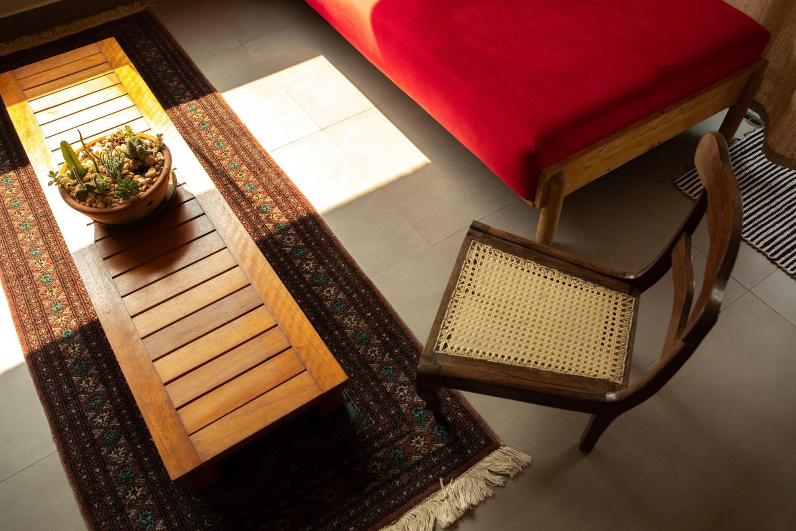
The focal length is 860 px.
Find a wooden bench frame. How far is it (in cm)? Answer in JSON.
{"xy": [644, 140], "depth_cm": 217.0}
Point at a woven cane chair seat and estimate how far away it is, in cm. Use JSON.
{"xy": [535, 317], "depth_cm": 172.3}
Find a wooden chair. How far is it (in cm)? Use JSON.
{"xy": [574, 312], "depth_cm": 173.2}
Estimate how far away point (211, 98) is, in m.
2.787
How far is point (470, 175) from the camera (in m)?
2.467
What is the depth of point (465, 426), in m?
1.942
